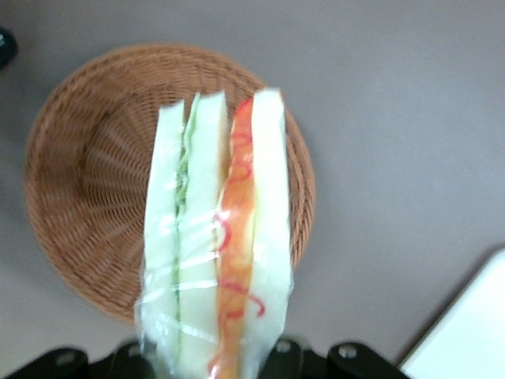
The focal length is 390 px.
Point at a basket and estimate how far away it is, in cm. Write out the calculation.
Position in the image: (89, 154)
Edge pixels: (56, 269), (182, 45)
Apparent size = √((182 − 56)² + (269 − 45)²) = 257 px
True size ≈ 26.8 cm
Depth = focal length × true size / apparent size = 390 × 26.8 / 257 = 40.7 cm
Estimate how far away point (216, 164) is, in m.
0.143
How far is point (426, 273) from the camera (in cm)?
44.7
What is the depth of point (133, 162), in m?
0.423
